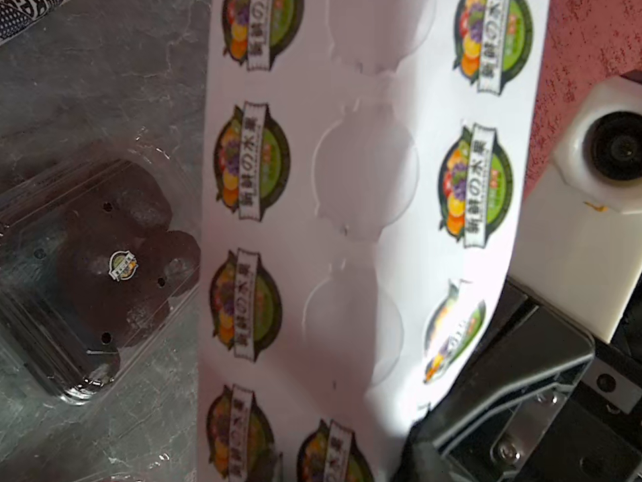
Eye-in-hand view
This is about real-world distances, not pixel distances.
Pixel [184, 275] and pixel [323, 413] are 34.6 centimeters apart.
Pixel [12, 345] and pixel [469, 372] are 31.0 centimeters apart.
Pixel [630, 112] and pixel [462, 465] are 11.2 centimeters apart.
The depth of pixel [630, 112] is 12.9 centimeters.
Pixel [184, 275] sits 41.9 centimeters from the camera.
Measured from the camera, pixel [12, 345] sits behind pixel [462, 465] by 17.4 centimeters.
Along the camera's viewing axis, pixel [504, 386] is 11.8 centimeters out.
With pixel [323, 413] set to zero depth, pixel [469, 372] sits at 2.4 centimeters.
